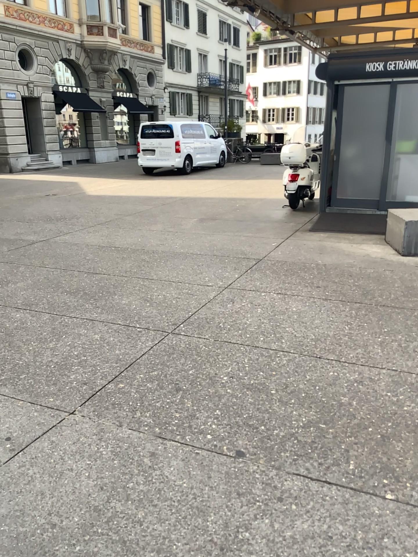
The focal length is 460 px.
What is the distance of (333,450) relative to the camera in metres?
2.13

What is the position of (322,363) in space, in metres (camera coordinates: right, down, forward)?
(0.72, 0.58, 2.92)

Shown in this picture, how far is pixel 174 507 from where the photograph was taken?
1835mm

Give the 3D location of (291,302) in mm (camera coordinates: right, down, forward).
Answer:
(714, 257, 3934)

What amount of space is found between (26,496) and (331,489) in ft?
4.13

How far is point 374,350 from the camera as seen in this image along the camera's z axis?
3.05 meters

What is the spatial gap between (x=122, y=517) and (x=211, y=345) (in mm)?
1533

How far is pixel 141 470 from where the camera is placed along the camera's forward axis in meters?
2.04

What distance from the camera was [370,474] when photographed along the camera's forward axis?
6.50ft

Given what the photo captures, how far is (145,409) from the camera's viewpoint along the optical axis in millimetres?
2504

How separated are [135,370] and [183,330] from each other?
0.63 meters

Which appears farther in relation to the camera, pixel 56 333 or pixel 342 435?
pixel 56 333

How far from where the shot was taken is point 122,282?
452 cm

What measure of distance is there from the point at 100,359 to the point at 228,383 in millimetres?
909

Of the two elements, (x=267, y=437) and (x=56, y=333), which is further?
(x=56, y=333)

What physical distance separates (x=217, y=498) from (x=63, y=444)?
820mm

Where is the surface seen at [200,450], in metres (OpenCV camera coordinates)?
(-0.04, 0.84, 2.17)

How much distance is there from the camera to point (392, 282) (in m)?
4.35

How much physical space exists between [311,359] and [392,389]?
1.78ft

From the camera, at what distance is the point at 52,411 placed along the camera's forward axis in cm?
250
